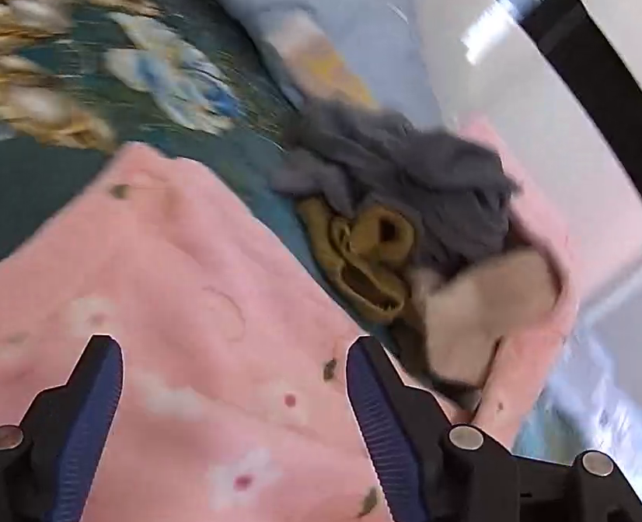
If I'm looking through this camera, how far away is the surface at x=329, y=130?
20.5 inches
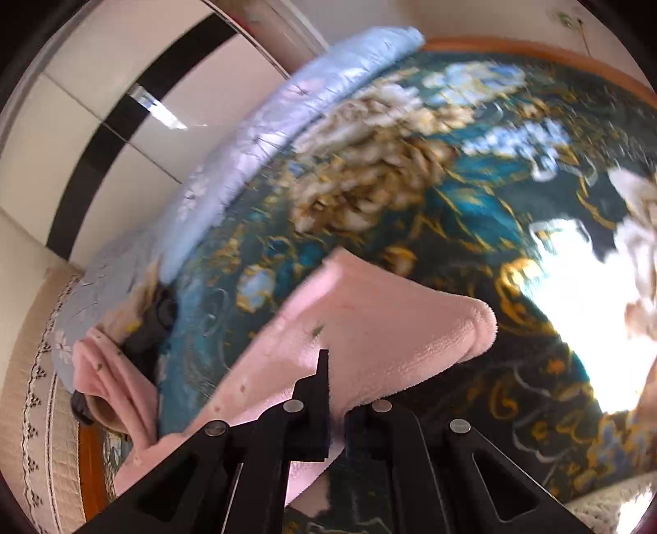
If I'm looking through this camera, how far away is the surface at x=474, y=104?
9.4 inches
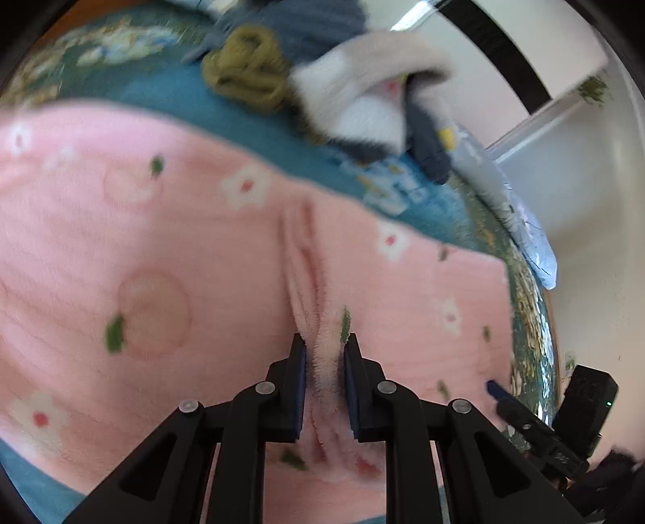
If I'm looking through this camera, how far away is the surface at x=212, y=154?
5.8 inches
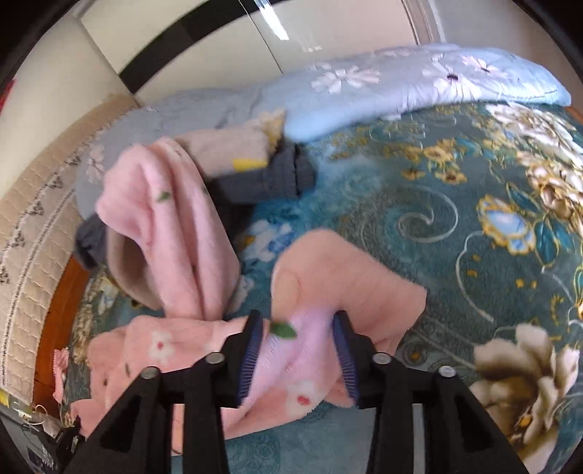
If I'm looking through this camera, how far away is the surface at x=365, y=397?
2.4 inches
